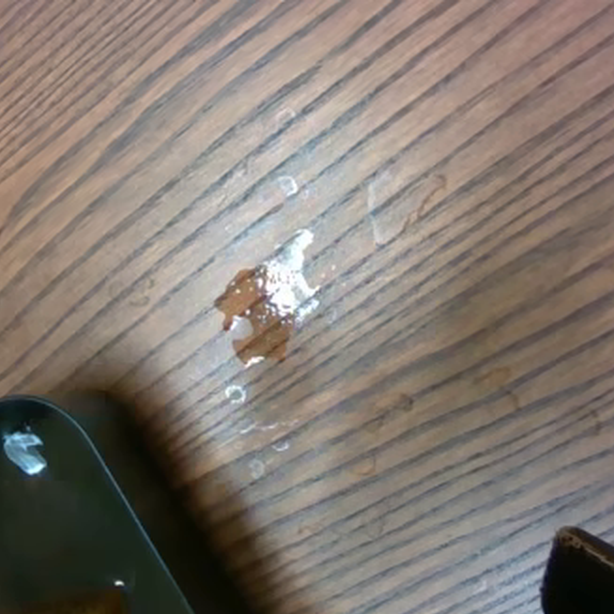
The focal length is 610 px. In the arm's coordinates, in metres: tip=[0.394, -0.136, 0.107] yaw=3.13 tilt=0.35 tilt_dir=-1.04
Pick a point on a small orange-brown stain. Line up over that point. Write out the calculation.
Small orange-brown stain: at (261, 316)
Spot straight below the gripper: (314, 397)
Error right in the image ≈ -0.017 m
Error up in the image ≈ 0.027 m
Image right, in the arm's axes = (cos(yaw), sin(yaw)) = (cos(3.13), sin(3.13)) = (-1.000, 0.012)
Image up, in the arm's axes = (-sin(yaw), cos(yaw)) = (-0.012, -1.000)
Move = error right × image right + error up × image up = -0.017 × (-1.000, 0.012) + 0.027 × (-0.012, -1.000) = (0.017, -0.027) m
Goal = tip + move = (0.394, -0.136) + (0.017, -0.027) = (0.411, -0.163) m
Distance to move = √(0.017² + (-0.027)²) = 0.032 m
Lined up to begin with (within 0.02 m)? 0.032 ≥ 0.02, so no
